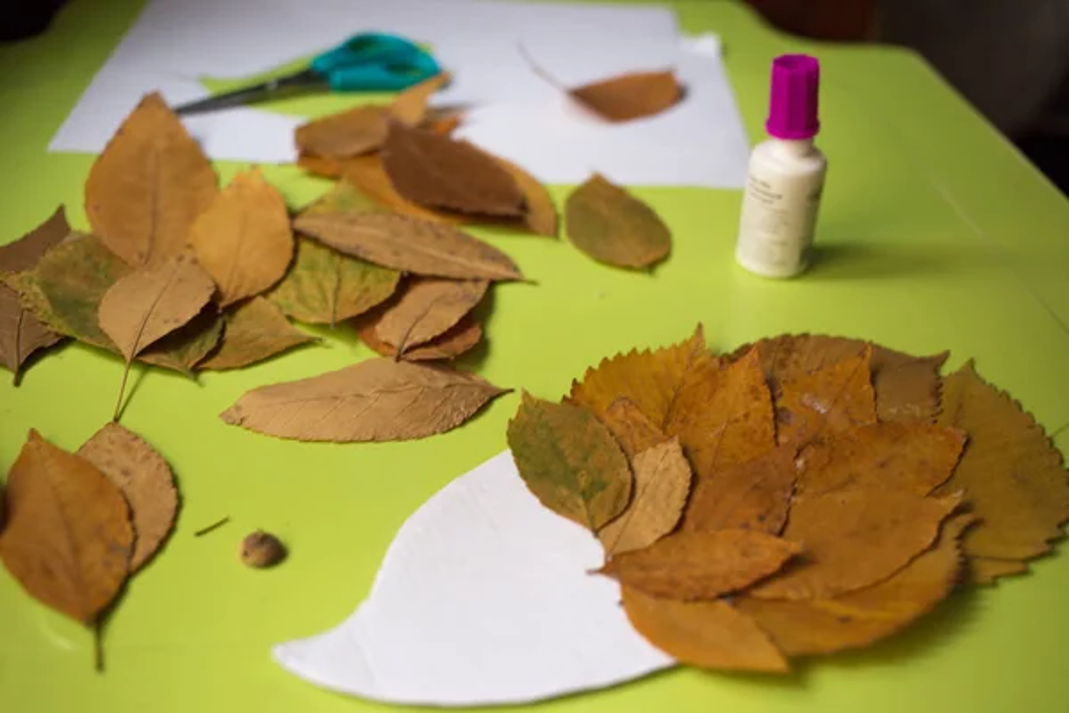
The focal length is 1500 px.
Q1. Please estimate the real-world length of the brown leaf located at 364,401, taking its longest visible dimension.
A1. 100 millimeters.

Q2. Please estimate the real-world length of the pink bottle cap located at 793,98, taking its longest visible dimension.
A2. 31 millimeters.

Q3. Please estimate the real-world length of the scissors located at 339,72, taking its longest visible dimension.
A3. 129 millimeters.

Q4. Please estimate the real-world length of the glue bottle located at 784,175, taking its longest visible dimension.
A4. 86 millimeters.

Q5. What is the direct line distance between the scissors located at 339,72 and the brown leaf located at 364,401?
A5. 259 millimeters.

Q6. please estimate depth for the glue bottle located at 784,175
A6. 572 millimeters.

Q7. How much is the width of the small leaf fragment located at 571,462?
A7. 32 millimeters.

